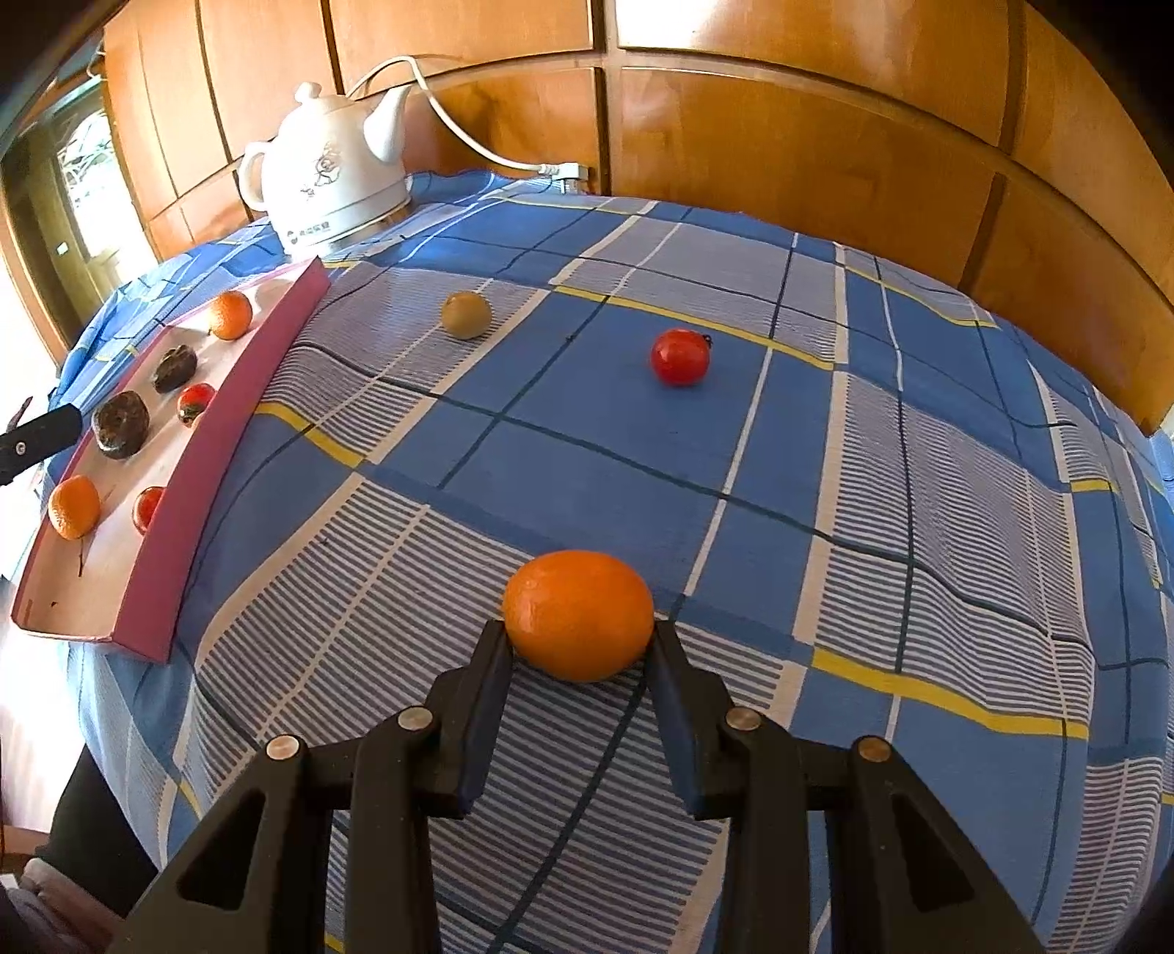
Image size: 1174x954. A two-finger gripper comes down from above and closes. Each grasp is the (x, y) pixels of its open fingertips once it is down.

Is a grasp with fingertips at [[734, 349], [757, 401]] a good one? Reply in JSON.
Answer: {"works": false, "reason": "misses"}

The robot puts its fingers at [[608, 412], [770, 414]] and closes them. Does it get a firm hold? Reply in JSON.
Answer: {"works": false, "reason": "misses"}

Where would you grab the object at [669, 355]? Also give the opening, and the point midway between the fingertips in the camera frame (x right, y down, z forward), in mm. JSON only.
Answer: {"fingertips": [[626, 343], [740, 396]], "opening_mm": 61, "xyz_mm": [46, -65, 192]}

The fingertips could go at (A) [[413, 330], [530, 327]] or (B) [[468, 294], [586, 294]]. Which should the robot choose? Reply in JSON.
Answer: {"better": "A", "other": "misses"}

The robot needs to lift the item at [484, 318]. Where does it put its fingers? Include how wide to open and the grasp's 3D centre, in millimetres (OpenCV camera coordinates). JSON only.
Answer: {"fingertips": [[409, 332], [535, 325]], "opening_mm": 71, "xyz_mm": [-57, -96, 218]}

